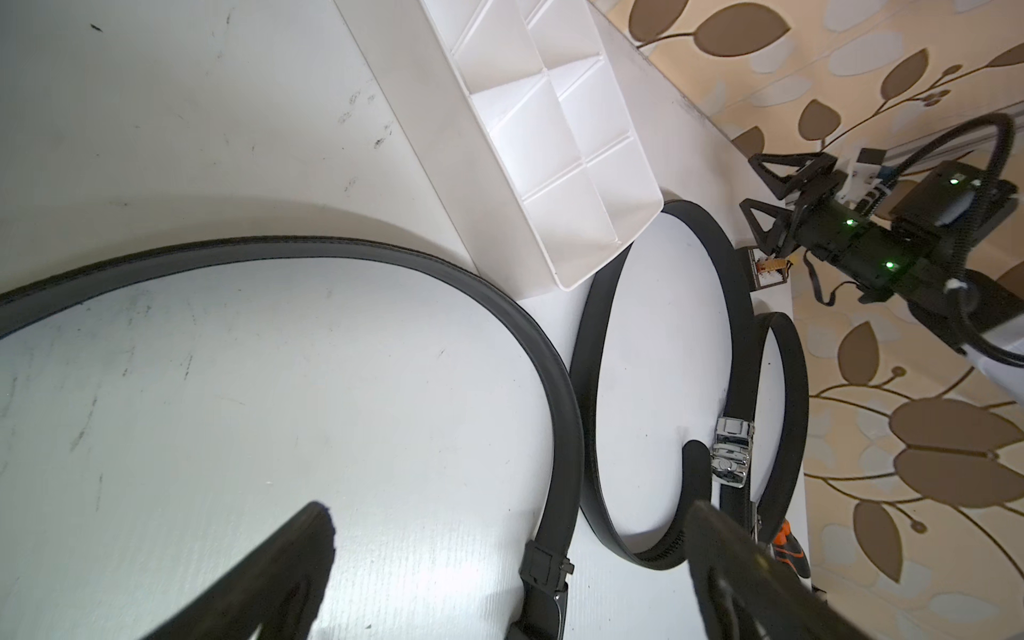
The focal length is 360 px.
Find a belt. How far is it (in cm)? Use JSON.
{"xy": [748, 327], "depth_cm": 51.6}
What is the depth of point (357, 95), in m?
0.25
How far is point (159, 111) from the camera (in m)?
0.19
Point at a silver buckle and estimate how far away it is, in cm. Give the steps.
Pixel: (734, 432)
Edges: (726, 484), (736, 418)
Apparent size = √((736 - 726)² + (484 - 418)²) = 67 px
Actual size ≈ 8.0 cm
Depth = focal length × actual size / apparent size = 360 × 8.0 / 67 = 43.0 cm
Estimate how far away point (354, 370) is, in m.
0.23
